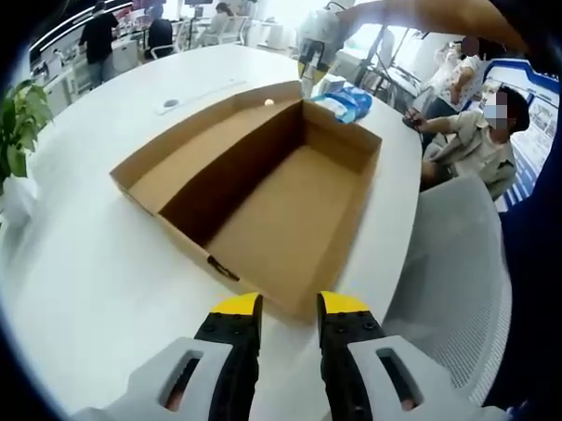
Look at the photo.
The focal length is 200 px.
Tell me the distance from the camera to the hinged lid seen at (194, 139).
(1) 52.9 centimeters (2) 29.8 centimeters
(2) 29.8 centimeters

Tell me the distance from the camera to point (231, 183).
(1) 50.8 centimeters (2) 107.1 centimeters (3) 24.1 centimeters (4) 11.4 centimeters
(3) 24.1 centimeters

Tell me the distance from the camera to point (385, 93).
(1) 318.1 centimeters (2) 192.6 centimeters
(2) 192.6 centimeters

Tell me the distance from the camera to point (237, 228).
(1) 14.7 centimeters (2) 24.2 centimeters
(2) 24.2 centimeters

